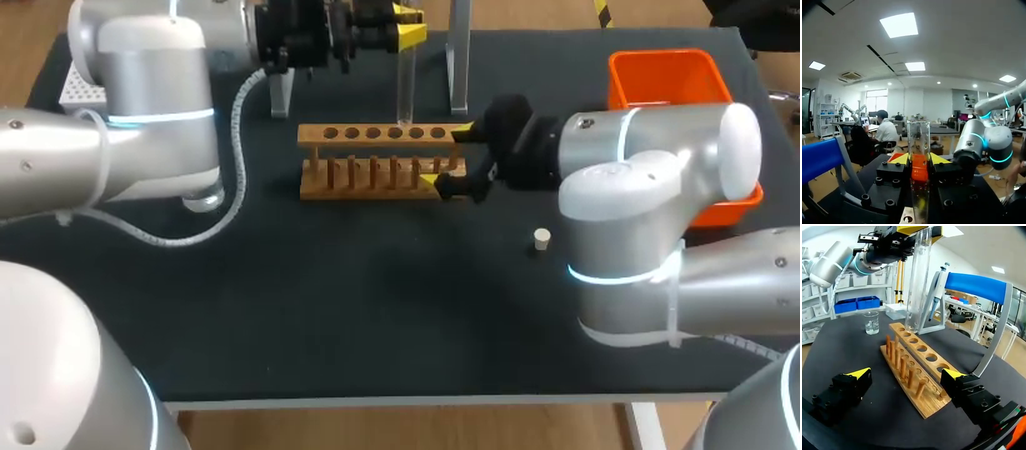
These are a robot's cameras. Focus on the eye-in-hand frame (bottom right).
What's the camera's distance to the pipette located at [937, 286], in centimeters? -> 29.1 centimeters
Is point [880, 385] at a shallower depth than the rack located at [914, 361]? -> yes
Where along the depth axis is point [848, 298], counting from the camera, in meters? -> 1.668 meters
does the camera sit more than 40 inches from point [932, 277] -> yes
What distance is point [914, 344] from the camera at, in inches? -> 7.9 inches
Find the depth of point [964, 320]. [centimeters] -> 149.5 centimeters
